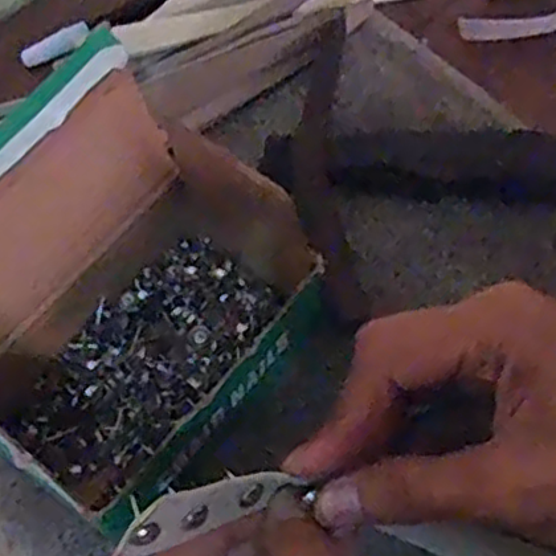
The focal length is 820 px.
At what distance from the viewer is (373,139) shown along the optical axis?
0.383 meters

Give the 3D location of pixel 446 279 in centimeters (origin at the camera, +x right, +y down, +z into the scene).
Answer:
(7.2, 0.1, 35.0)

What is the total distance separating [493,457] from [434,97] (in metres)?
0.218

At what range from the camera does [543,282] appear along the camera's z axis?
350 mm

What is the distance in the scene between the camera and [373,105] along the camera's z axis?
396 mm

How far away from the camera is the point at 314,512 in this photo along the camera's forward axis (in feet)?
0.801

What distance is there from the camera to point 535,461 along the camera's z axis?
21.7 cm

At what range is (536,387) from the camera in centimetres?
22.3

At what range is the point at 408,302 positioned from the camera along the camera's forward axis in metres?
0.345

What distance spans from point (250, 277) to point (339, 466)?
0.119 meters

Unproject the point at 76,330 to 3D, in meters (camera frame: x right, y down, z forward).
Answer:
(-0.079, 0.021, 0.319)

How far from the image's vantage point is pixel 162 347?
0.323 metres

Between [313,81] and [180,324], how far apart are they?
0.146 m

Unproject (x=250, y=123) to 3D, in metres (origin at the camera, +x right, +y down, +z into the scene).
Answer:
(-0.013, -0.071, 0.391)

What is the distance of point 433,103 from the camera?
394 mm
